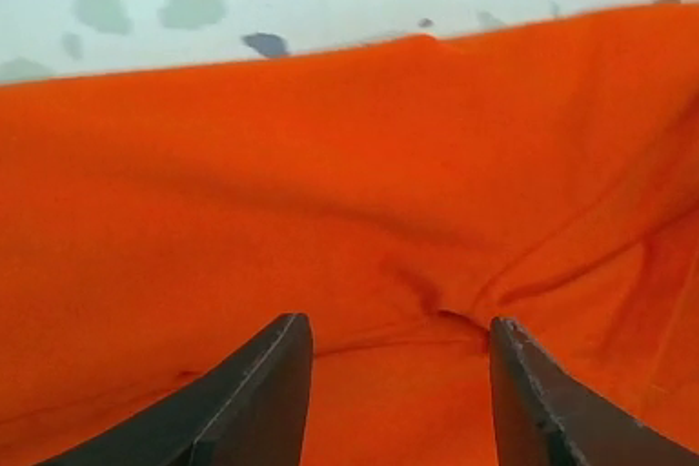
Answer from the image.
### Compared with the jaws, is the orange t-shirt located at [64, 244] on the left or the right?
left

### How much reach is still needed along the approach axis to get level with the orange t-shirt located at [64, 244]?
5.3 cm

